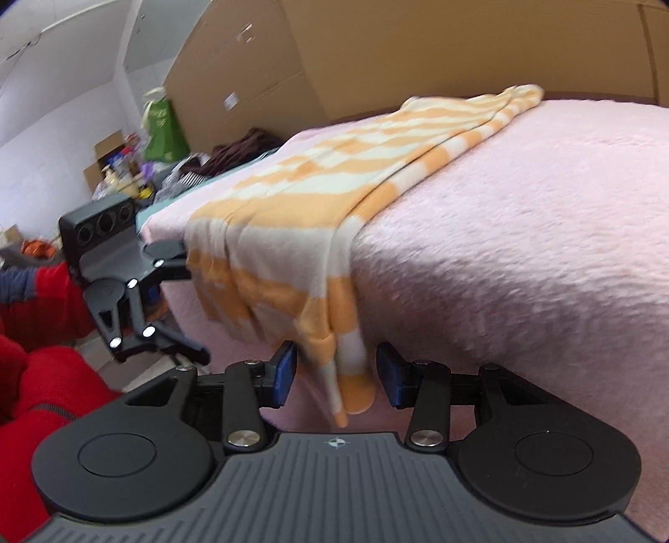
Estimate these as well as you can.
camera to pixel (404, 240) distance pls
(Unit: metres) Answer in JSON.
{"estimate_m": 0.106}
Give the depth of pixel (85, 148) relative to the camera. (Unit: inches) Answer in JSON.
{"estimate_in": 71.9}
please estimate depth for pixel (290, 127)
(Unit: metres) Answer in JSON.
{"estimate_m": 0.772}
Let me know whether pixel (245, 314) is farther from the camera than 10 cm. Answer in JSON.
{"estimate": true}
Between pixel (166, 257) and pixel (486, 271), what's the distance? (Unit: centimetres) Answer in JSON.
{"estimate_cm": 28.6}
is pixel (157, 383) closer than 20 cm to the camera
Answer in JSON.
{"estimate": true}
